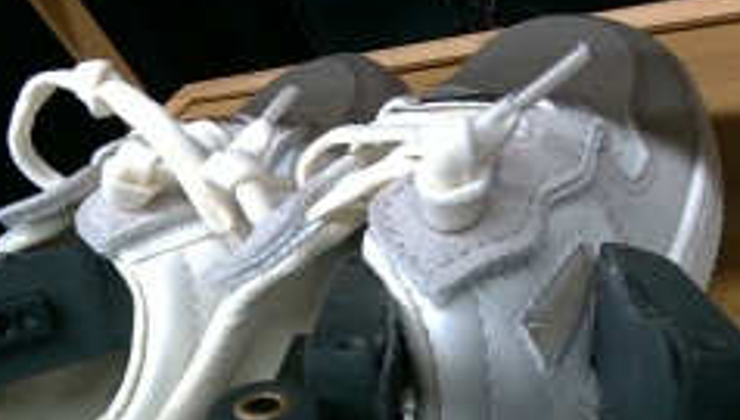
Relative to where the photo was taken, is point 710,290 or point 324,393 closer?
point 324,393

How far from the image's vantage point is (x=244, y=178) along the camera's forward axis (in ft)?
0.418

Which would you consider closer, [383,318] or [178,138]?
[383,318]

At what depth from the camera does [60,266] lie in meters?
0.130

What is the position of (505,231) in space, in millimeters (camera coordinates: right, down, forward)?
(19, 3, 91)

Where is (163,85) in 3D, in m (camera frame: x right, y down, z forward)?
(-0.480, -0.291, 1.677)

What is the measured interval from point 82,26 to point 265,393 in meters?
0.361

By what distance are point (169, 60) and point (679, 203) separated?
168.1 centimetres

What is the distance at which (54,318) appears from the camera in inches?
5.09

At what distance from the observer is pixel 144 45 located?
1627 millimetres

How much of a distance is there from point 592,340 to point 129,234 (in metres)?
0.086

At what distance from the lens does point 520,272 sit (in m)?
0.090

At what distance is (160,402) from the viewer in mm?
113

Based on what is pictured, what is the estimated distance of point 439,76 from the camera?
1.067ft

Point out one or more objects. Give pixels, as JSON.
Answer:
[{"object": "loose laces", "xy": [172, 129]}]

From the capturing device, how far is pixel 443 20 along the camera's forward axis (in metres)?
1.720

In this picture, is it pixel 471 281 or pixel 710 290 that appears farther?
pixel 710 290
